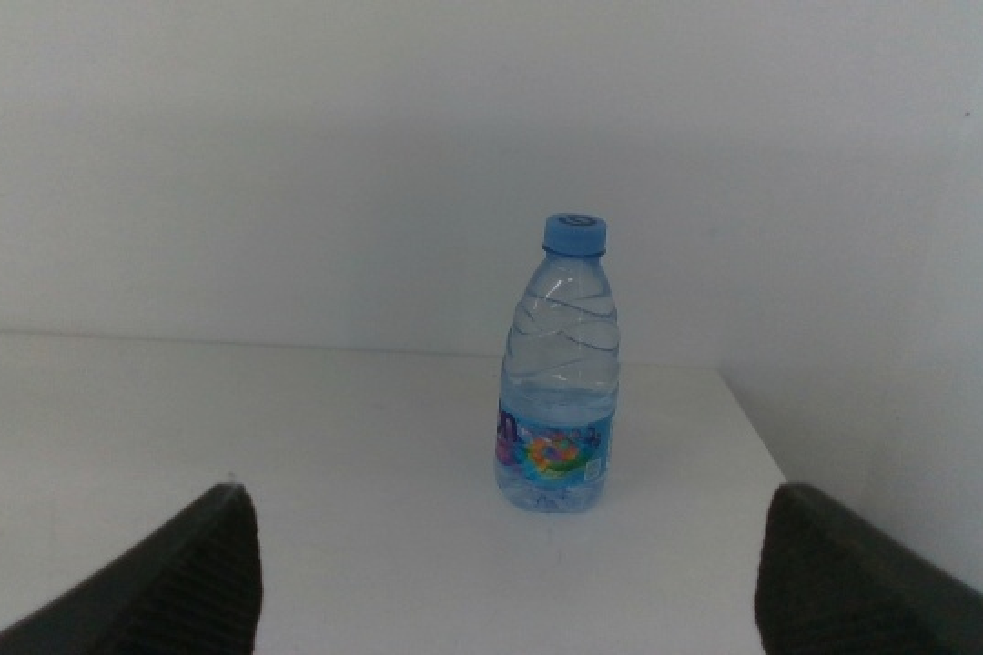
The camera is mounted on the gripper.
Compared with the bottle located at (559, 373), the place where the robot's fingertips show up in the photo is lower.
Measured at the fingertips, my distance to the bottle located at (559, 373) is 321 mm.
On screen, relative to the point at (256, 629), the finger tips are higher.
